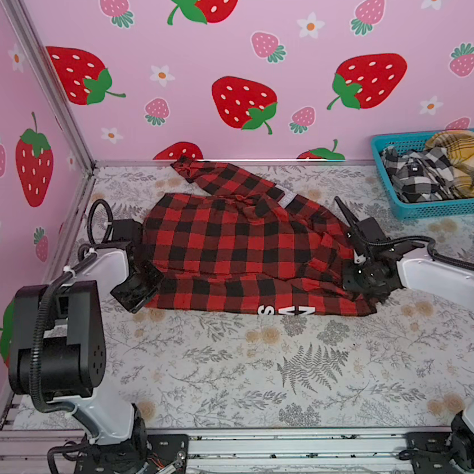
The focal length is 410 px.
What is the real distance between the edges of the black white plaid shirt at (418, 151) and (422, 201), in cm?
16.3
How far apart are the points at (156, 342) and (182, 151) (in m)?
0.580
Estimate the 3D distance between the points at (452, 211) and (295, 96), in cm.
51.6
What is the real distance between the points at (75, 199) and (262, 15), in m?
0.745
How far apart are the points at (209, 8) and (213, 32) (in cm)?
5.6
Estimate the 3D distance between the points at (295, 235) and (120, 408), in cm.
55.8
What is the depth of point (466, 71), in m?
1.046
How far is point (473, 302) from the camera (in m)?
0.541
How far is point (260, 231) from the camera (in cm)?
106.8
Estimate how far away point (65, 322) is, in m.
0.523
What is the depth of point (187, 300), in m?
0.946
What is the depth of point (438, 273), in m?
0.602
